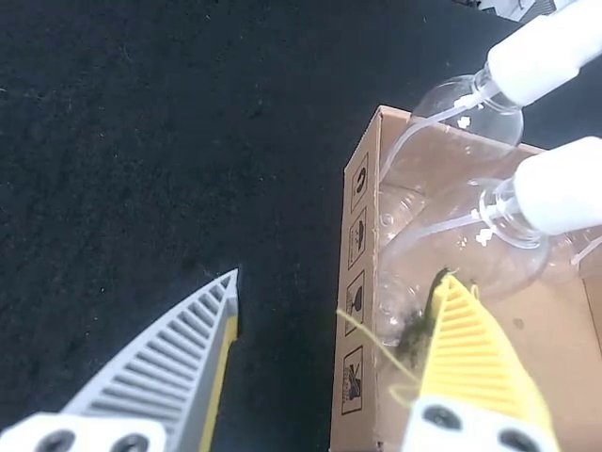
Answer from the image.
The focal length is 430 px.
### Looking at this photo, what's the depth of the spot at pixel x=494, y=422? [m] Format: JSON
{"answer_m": 0.074}

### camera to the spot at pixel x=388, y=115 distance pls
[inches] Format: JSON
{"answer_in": 7.6}

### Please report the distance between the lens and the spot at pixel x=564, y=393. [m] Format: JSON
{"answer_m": 0.203}

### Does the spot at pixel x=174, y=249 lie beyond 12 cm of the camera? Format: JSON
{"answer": true}

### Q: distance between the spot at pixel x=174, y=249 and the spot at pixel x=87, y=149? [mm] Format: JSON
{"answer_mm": 68}

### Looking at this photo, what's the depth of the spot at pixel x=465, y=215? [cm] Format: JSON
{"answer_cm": 13.3}

